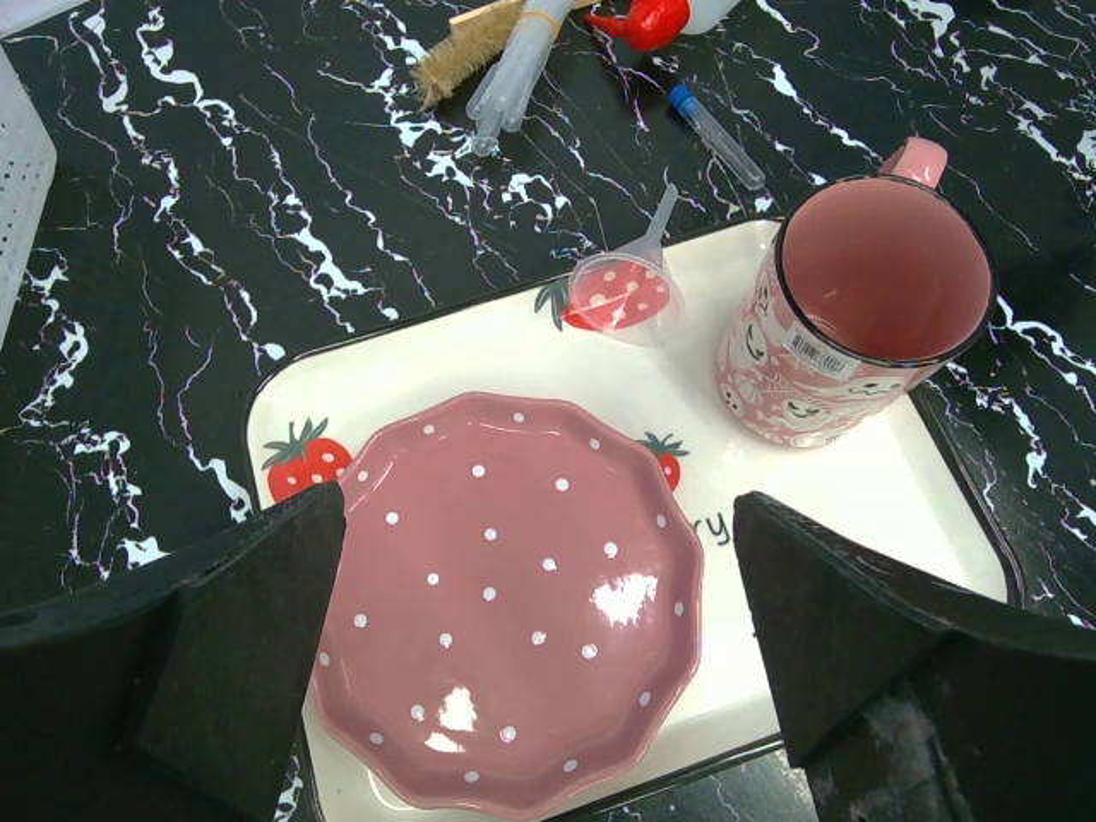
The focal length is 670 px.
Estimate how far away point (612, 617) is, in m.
0.323
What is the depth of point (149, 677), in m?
0.074
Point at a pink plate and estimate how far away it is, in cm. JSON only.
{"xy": [514, 600], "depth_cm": 32.6}
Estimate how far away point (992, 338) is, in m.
0.380
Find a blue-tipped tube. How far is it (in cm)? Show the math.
Position in the image: (714, 134)
Edges: (672, 89), (760, 189)
Apparent size = √((760 − 672)² + (189 − 89)²) = 133 px
Actual size ≈ 8.9 cm
Distance from the camera = focal length × actual size ÷ apparent size = 670 × 8.9 ÷ 133 = 44.8 cm
